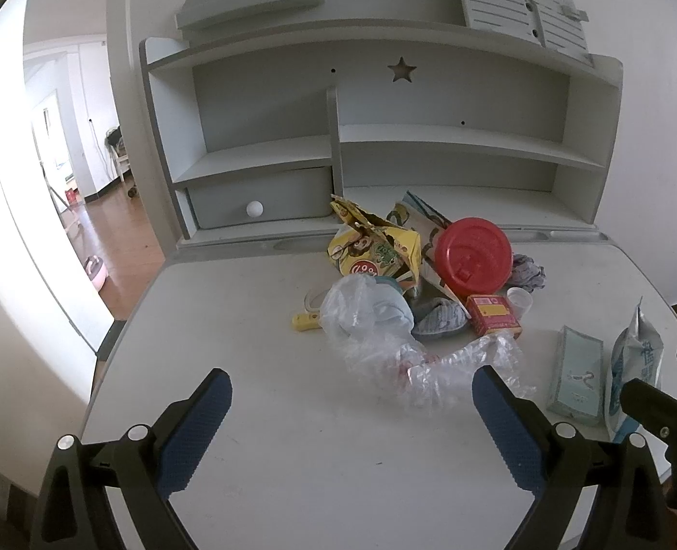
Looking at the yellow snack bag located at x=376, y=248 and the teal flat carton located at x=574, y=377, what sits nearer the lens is the teal flat carton.
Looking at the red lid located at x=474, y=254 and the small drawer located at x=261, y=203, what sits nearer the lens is the red lid.
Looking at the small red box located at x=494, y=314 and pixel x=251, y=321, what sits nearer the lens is the small red box located at x=494, y=314.
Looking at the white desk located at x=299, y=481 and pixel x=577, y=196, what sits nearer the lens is the white desk located at x=299, y=481.
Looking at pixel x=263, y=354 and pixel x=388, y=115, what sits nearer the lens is pixel x=263, y=354.
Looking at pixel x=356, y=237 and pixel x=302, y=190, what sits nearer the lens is pixel x=356, y=237.
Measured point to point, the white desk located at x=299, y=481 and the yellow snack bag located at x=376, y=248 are 0.227 m apart.
